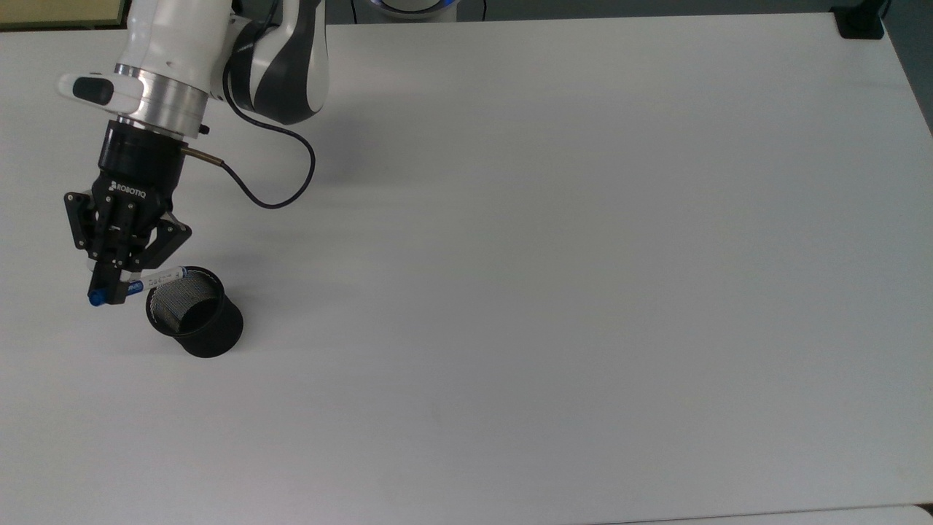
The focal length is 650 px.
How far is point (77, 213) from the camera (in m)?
0.650
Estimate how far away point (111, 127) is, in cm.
62.3
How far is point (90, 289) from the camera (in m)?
0.648
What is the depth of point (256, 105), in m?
0.719
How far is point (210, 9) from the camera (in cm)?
62.8
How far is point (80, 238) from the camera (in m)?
0.649
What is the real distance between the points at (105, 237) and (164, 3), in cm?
23.3
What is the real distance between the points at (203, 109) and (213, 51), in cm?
5.8
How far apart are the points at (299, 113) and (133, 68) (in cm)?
17.2
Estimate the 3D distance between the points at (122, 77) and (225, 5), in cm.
12.4
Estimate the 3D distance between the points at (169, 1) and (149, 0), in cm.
1.9
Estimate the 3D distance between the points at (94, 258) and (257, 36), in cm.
28.3
